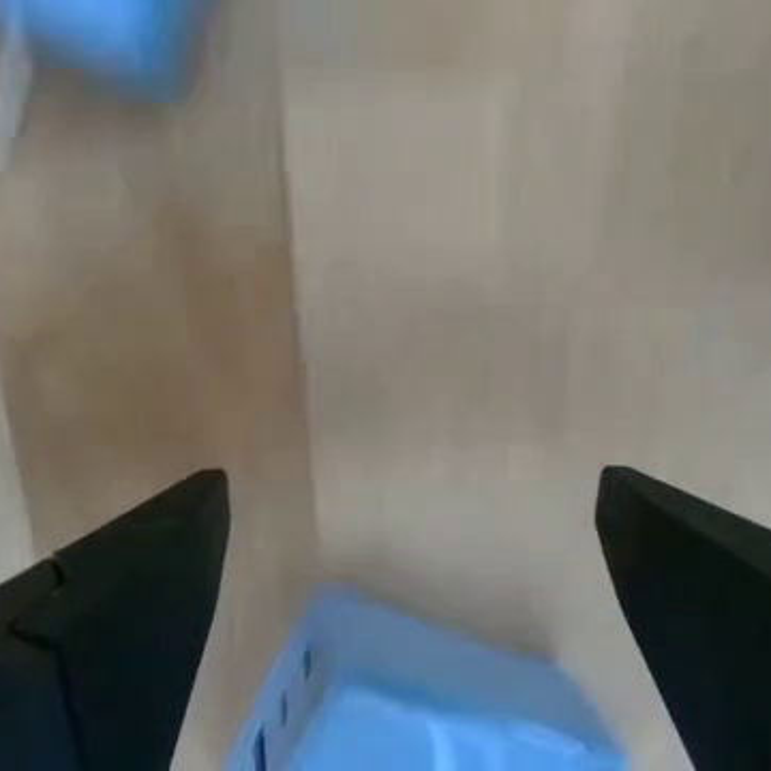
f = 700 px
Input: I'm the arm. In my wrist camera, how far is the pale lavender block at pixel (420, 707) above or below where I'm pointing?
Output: 52 mm down
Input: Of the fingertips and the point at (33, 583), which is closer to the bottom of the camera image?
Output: the point at (33, 583)
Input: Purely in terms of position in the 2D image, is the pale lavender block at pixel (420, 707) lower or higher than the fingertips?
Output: lower
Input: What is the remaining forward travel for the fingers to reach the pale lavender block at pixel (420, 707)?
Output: roughly 9 mm
